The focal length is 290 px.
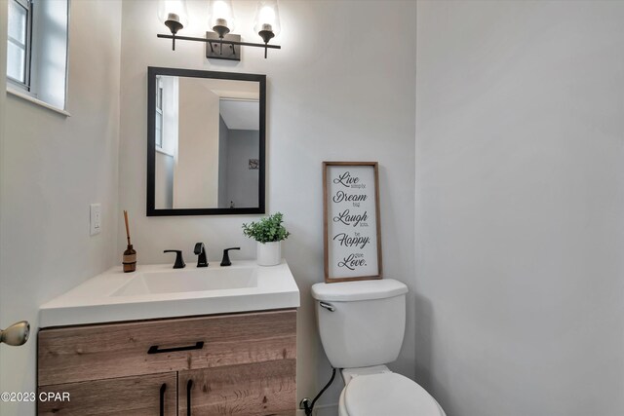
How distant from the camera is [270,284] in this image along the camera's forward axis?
3.64 ft

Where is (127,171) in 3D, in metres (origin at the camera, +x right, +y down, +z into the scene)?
(-0.89, -0.17, 1.39)

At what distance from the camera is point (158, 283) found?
1.29 meters

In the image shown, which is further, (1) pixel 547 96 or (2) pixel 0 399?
(1) pixel 547 96

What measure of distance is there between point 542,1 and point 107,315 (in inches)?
70.0

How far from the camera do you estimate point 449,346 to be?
4.65 ft

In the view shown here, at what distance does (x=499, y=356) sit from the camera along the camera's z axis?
1143 millimetres

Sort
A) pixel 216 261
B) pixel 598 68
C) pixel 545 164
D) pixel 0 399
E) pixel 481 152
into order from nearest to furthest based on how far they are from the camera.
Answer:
pixel 0 399
pixel 598 68
pixel 545 164
pixel 481 152
pixel 216 261

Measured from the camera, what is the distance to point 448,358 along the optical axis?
143 centimetres

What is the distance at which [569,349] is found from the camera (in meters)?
0.90

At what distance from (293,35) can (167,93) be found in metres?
0.73

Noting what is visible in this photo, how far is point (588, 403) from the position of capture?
2.77 feet

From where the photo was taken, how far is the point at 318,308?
54.8 inches

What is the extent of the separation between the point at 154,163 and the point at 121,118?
0.85ft

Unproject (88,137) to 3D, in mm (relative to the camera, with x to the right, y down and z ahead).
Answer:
(-863, -271, 1104)

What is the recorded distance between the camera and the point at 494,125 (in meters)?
1.18

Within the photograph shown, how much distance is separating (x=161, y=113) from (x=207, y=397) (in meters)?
1.26

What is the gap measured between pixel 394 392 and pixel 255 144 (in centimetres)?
130

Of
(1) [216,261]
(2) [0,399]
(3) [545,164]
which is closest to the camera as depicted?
(2) [0,399]

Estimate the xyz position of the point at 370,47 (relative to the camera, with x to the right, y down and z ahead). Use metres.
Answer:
(0.33, -0.93, 1.65)

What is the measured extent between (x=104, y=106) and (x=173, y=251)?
0.70m

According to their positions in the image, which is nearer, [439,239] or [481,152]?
[481,152]

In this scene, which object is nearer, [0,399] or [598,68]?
[0,399]
